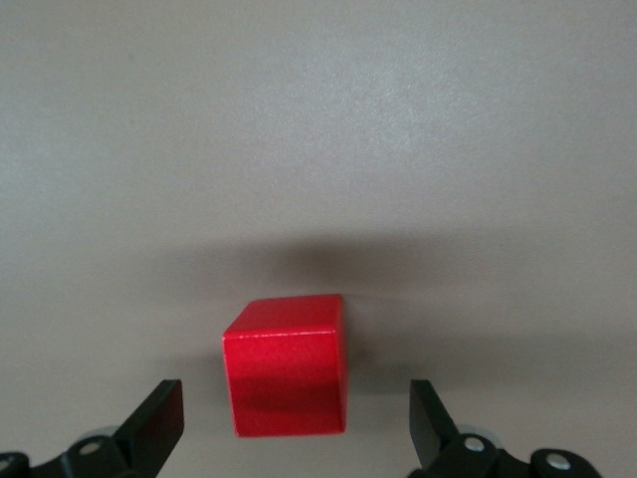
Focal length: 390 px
Relative to the claw's center line in the wrist camera, how far up or down is the red block? Reply in plain English.
From the hand camera's perspective, the red block is offset from the gripper centerline by 2.6 cm up.
Compute the lateral displacement of the red block from the center of the fingertips. Reply in plain English.
The side-to-side move that centers the gripper on the red block is 0.4 cm left.
